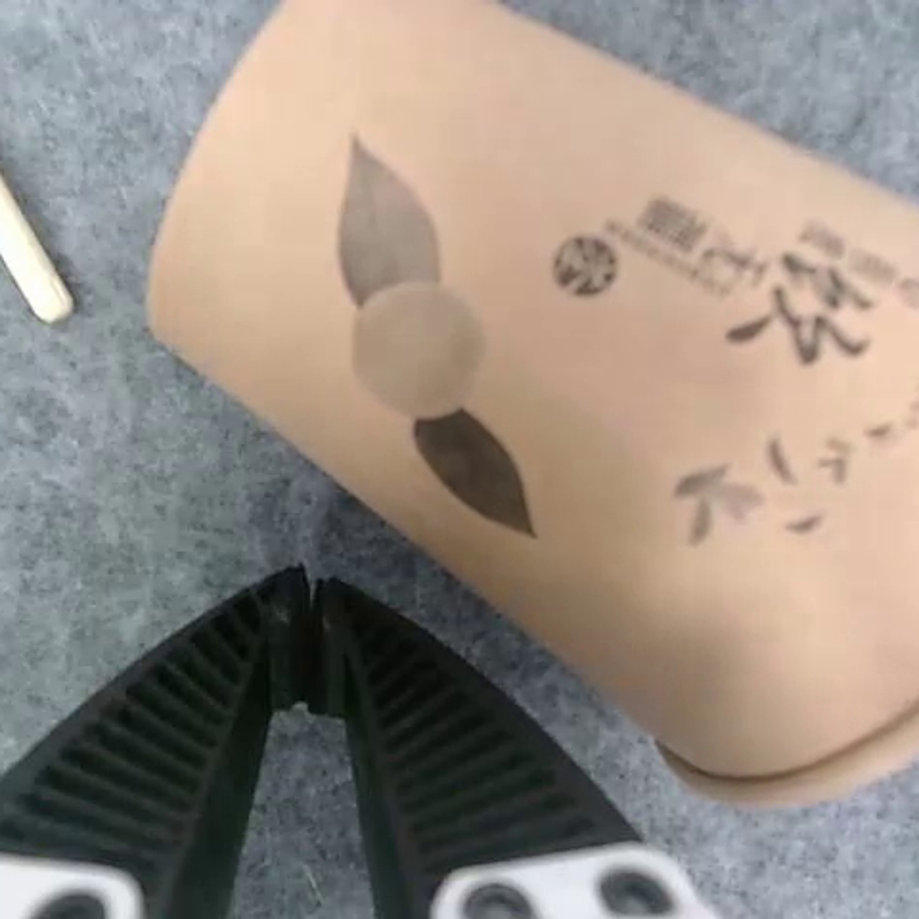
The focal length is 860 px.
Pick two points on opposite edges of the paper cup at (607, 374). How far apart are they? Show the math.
True span ≈ 5.7 cm
Opposite edges: (496, 607), (732, 117)
Span in pixels = √((732 − 496)² + (607 − 117)²) = 544 px
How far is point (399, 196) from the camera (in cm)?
8.1
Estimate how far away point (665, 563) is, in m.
0.082
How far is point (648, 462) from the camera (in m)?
0.079
